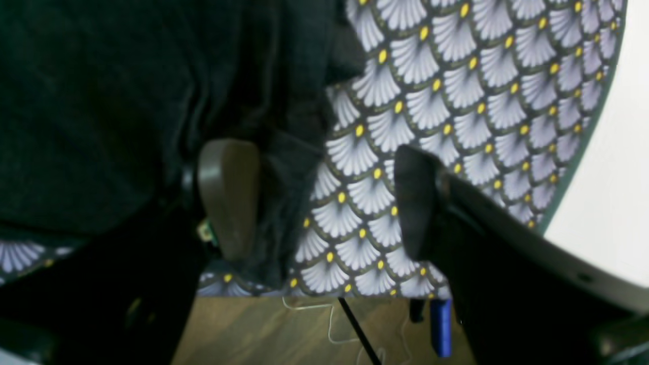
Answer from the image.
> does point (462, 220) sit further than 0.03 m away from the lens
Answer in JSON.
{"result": true}
